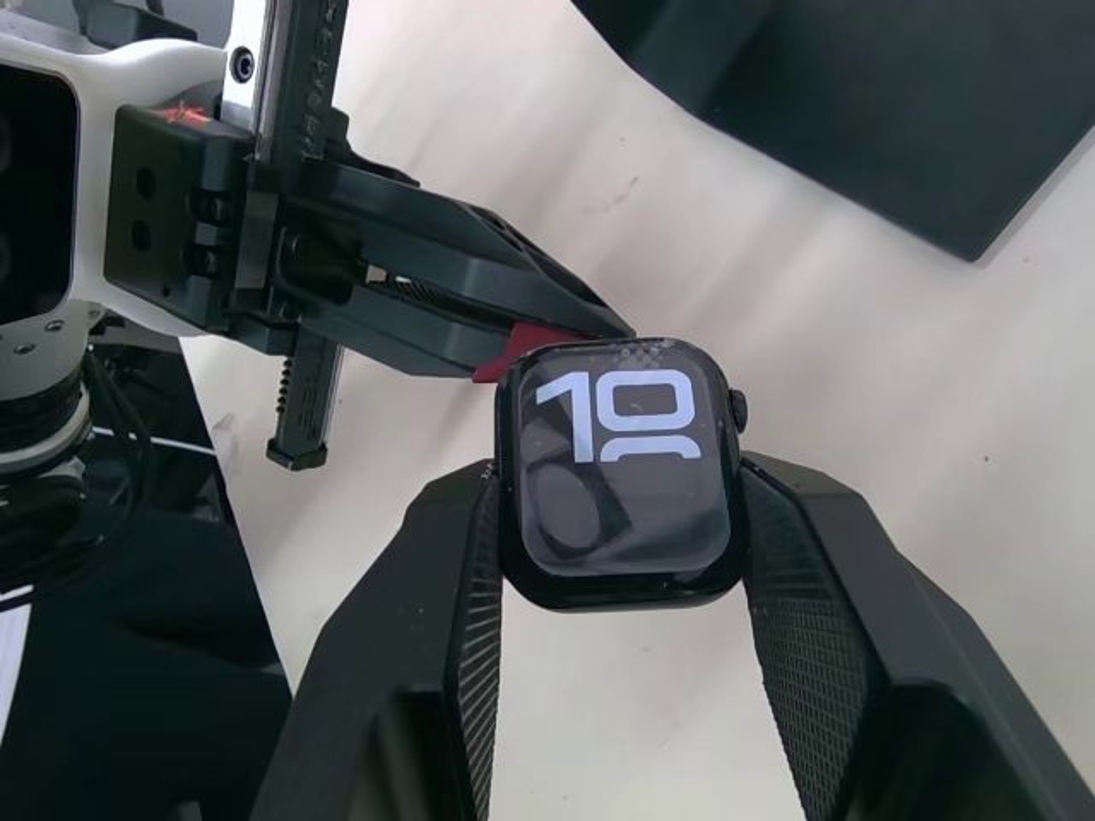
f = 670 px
What's the watch seen at (620, 472)'s width? The watch seen at (620, 472): about 0.033m.
Give the depth of the watch seen at (620, 472) relative to the camera. Around 0.093m.
